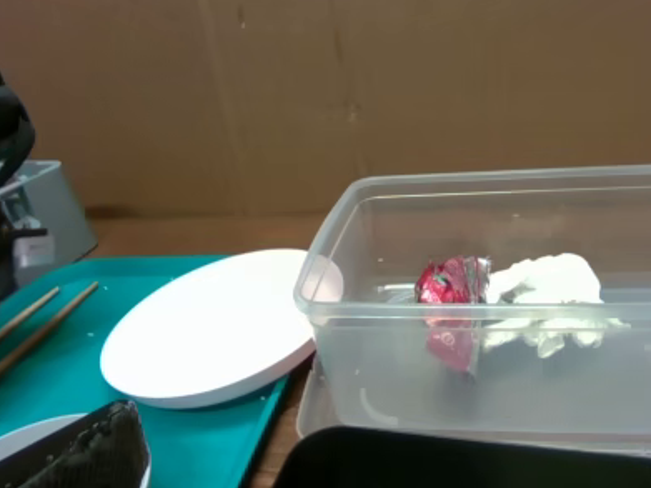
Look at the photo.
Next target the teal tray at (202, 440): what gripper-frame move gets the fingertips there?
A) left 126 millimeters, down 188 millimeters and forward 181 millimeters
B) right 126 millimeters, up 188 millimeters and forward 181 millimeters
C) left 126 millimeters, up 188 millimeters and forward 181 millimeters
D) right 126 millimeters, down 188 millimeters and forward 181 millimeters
A
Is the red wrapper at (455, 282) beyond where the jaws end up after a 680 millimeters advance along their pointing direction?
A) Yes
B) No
B
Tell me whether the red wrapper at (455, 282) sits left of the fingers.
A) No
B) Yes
A
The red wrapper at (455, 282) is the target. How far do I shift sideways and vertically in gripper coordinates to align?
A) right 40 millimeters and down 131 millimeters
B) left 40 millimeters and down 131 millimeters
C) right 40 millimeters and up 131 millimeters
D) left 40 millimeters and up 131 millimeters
A
